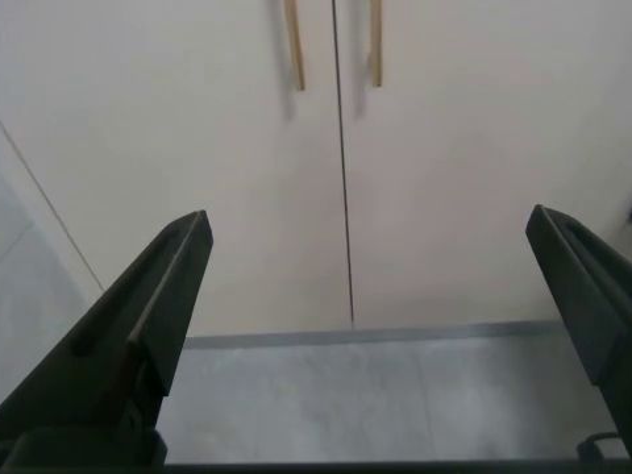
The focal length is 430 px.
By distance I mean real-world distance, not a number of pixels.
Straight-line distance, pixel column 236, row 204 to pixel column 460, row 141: 0.310 m.
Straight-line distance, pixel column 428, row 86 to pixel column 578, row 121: 0.201 m.
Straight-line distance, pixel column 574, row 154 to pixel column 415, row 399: 0.521 m.
